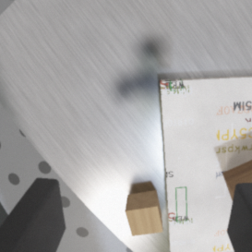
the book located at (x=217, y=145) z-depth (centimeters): 21
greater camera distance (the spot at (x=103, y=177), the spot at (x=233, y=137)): spot at (x=103, y=177)
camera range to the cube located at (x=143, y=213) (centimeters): 22
